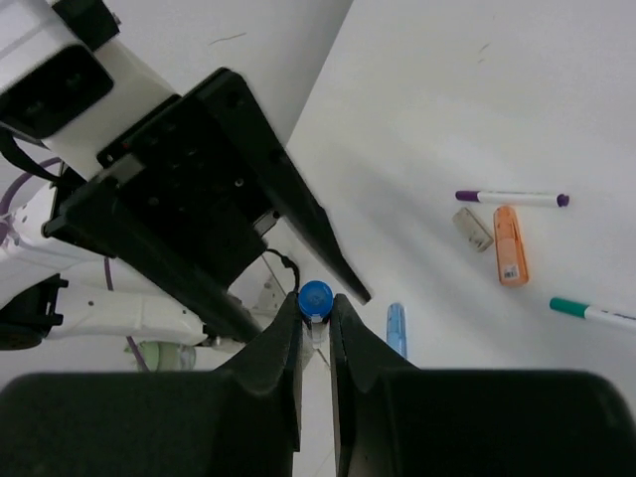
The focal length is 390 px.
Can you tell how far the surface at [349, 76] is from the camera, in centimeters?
68.6 centimetres
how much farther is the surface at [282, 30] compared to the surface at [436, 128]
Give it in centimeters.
24.8 centimetres
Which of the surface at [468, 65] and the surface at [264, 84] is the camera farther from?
the surface at [264, 84]
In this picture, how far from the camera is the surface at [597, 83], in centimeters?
37.0 centimetres
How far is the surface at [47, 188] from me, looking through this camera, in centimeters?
32.7 centimetres
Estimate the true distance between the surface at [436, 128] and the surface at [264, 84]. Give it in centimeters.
43.6 centimetres
